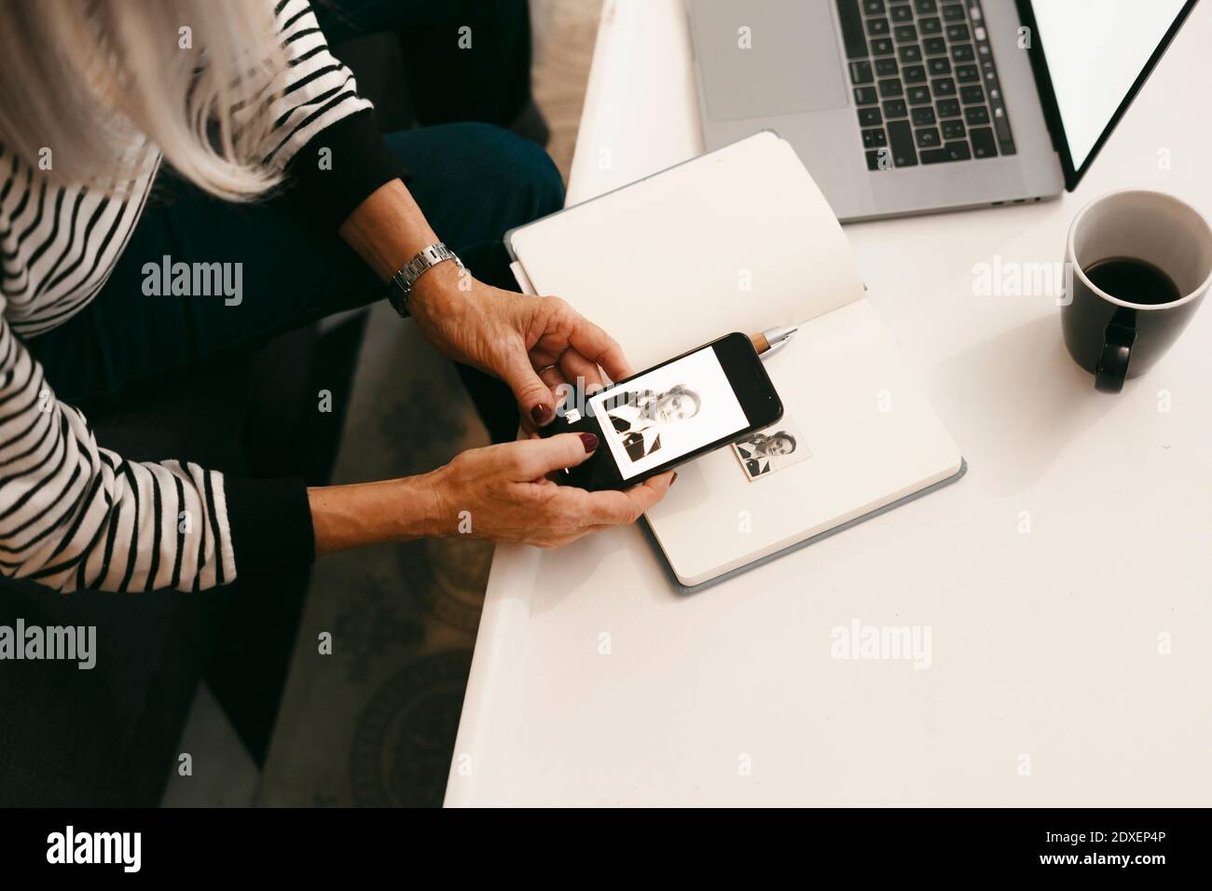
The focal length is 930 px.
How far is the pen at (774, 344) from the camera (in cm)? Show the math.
Edge pixels: (754, 349), (797, 328)
Actual size parallel to the image plane ≈ 3.6 cm
Apparent size = √((797 - 754)² + (349 - 328)²) = 48 px
Depth = focal length · actual size / apparent size = 930 · 3.6 / 48 = 69.8 cm
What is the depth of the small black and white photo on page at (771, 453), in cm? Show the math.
Edge pixels: (740, 465), (802, 433)
Actual size parallel to the image plane ≈ 5.0 cm
Apparent size = √((802 - 740)² + (465 - 433)²) = 70 px
Depth = focal length · actual size / apparent size = 930 · 5.0 / 70 = 66.4 cm
